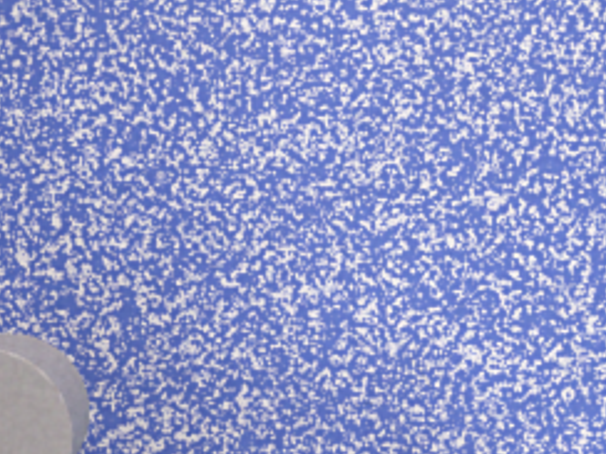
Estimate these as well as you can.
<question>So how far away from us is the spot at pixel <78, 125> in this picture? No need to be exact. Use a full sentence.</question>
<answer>From the lens, the spot at pixel <78, 125> is about 0.19 m away.</answer>
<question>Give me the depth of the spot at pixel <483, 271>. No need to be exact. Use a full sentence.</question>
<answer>The z-distance from the camera to the spot at pixel <483, 271> is 0.20 m.</answer>
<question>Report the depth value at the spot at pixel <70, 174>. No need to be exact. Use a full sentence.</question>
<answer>The spot at pixel <70, 174> has a depth from the camera of 0.19 m.</answer>
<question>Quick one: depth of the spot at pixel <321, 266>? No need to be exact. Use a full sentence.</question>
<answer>The camera sees the spot at pixel <321, 266> at a depth of 0.20 m.</answer>
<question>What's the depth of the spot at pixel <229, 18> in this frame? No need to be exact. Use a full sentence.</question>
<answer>The estimated depth of the spot at pixel <229, 18> from the camera is 0.20 m.</answer>
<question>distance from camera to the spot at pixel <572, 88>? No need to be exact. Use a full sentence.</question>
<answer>The distance from the camera to the spot at pixel <572, 88> is 0.20 m.</answer>
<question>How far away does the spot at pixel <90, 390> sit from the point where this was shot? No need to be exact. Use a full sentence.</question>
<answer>The depth of the spot at pixel <90, 390> is 0.19 m.</answer>
